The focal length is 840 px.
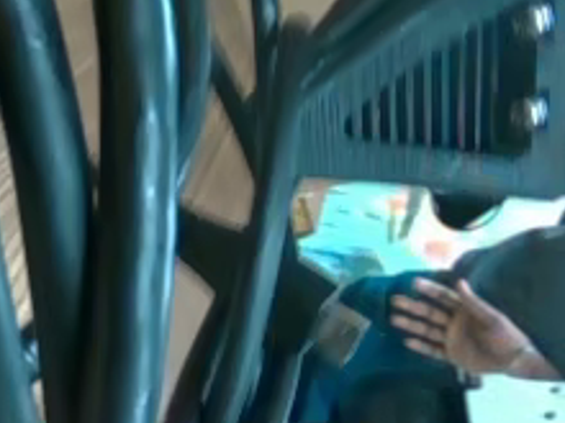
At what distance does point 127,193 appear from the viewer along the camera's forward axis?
5.6cm

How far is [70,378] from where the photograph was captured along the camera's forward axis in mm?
56

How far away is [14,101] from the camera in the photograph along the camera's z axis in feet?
0.170

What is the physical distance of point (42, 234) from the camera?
0.178 feet

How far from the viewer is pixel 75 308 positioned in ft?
0.183

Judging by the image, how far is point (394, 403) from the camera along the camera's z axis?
463 mm

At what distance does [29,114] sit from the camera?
0.171 ft

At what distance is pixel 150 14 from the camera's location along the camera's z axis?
58 millimetres
